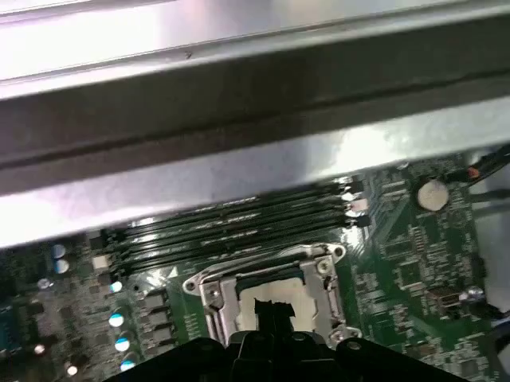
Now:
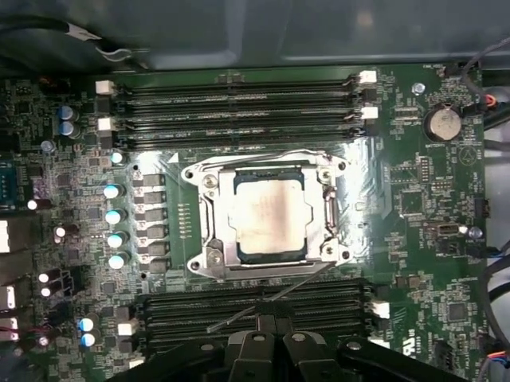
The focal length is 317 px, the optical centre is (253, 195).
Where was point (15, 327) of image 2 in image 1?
out of view
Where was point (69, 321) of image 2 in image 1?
out of view
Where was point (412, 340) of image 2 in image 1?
out of view
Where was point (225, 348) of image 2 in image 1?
on the gripper
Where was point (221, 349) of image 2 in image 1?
on the gripper
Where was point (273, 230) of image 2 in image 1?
hidden
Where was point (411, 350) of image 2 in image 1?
out of view
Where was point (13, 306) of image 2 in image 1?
out of view
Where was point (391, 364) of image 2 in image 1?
on the gripper
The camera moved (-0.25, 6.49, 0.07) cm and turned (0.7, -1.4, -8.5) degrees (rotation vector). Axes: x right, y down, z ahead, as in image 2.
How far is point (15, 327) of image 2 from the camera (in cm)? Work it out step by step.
Same point in image 1: out of view, so can't triangulate
Depth ≈ 17.6 cm
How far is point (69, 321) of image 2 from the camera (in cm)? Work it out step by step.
Same point in image 1: out of view, so can't triangulate
Depth ≈ 19.3 cm
